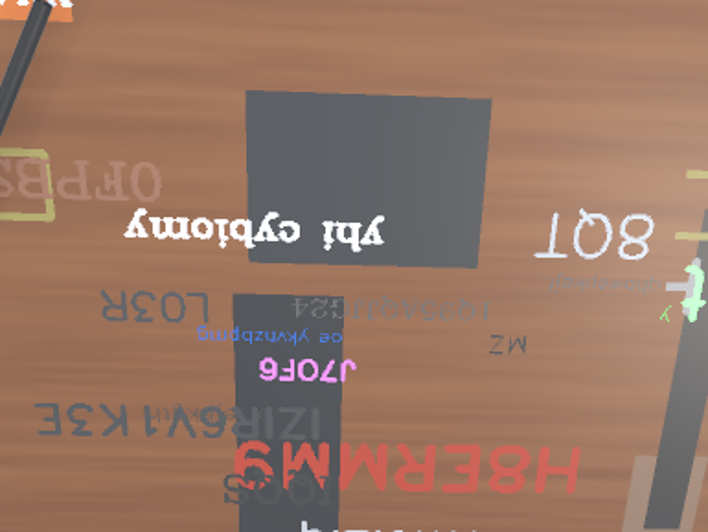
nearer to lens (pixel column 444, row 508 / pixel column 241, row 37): pixel column 241, row 37
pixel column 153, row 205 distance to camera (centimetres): 17
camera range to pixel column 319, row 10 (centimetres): 16
